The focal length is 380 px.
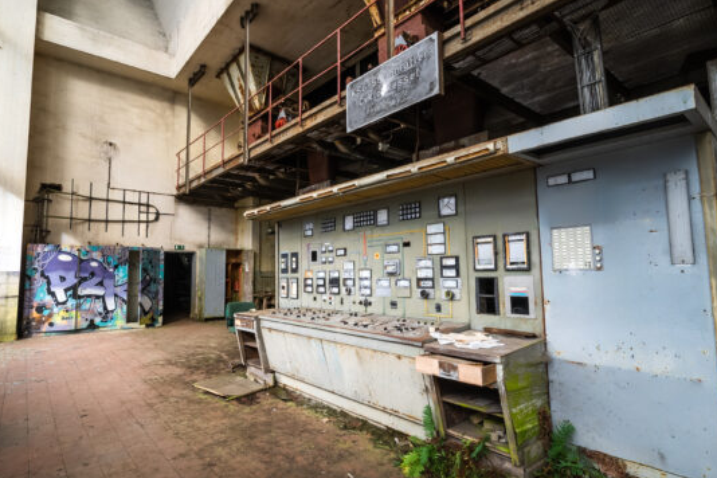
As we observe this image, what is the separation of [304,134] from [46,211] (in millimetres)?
8092

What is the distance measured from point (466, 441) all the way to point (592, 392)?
3.63 feet

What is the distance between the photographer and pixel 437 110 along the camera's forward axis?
5.92m

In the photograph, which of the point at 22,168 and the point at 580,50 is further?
the point at 22,168

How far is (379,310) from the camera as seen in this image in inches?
199

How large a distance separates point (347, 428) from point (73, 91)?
12303 millimetres

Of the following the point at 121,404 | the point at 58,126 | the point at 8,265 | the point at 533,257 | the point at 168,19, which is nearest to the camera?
the point at 533,257

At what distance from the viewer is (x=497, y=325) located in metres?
3.93

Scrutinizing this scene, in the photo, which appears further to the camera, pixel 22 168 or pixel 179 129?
pixel 179 129

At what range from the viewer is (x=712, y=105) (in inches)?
185

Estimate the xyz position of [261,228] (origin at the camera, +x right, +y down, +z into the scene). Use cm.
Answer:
(-377, -37, 1392)

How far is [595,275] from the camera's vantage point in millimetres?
3358

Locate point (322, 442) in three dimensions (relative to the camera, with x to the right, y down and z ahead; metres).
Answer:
(-0.38, 2.03, 3.72)

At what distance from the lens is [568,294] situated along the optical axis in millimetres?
3479

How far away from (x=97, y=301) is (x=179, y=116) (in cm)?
666

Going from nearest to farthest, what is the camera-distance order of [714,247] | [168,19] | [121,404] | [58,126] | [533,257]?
1. [714,247]
2. [533,257]
3. [121,404]
4. [58,126]
5. [168,19]

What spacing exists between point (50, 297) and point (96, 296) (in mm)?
1035

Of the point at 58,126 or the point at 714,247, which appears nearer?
the point at 714,247

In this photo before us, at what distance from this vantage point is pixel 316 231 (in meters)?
6.06

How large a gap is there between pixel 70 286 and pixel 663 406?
39.0ft

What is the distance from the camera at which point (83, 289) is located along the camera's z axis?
9630 mm

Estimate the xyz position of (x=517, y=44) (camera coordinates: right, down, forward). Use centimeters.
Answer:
(185, -232, 474)

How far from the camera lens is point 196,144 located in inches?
504
